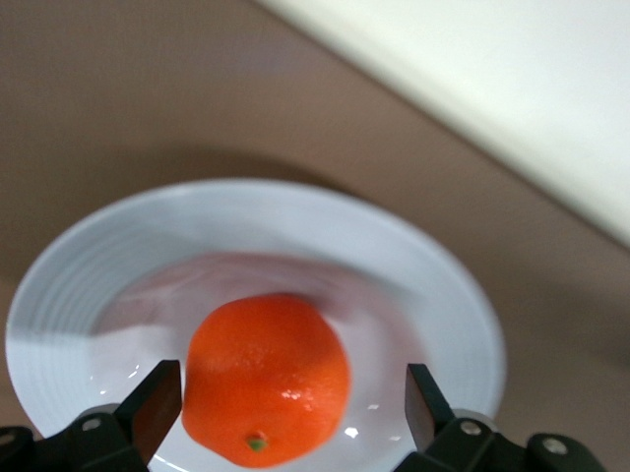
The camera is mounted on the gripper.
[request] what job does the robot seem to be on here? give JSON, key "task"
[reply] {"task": "picking up the orange fruit from the white dish or placing it there"}
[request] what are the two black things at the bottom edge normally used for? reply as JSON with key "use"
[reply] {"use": "gripping and holding objects"}
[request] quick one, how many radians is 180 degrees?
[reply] 180 degrees is pi radians, about 3.14.
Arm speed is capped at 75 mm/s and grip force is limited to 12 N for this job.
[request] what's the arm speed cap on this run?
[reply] The arm speed is capped at 75 mm/s.
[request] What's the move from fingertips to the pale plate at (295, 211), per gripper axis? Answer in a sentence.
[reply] It needs 0.2 cm to the right, 7.4 cm up and 1.4 cm back.
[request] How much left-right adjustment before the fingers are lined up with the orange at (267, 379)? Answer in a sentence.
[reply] It comes to 0.8 cm to the left.
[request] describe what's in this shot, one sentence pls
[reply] An orange, round fruit sits in a shallow white dish on a brown surface, with two black gripper jaws at the bottom edge and a blurry pale area at the top right.
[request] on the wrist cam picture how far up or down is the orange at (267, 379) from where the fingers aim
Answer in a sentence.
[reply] Moving 1.4 cm up aligns it.
